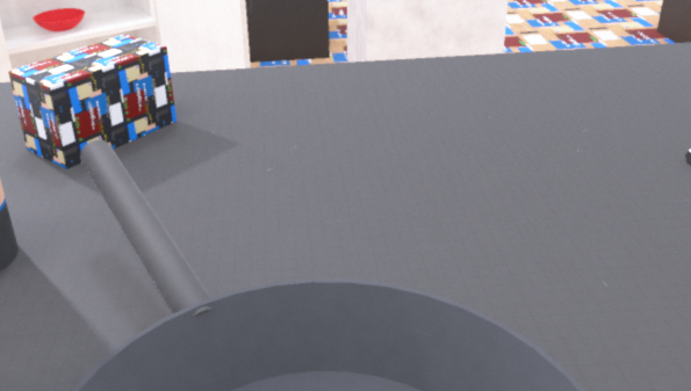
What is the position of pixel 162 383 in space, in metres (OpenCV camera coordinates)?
(-0.091, 0.094, 0.360)

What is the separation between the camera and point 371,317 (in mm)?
392

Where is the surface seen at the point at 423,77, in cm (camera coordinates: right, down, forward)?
(8.2, -12.6, 77.8)

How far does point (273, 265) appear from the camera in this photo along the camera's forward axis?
1.592 ft

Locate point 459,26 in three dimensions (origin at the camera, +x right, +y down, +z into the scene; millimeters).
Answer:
(292, -437, 1890)

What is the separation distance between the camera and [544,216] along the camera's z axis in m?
0.536

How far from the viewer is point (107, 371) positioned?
34.0 centimetres

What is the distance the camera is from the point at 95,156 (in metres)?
0.469

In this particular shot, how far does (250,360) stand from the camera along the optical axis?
1.269 ft

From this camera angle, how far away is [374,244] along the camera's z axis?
506 millimetres

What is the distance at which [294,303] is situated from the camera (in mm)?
393

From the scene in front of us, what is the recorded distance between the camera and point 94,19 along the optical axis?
175.7cm
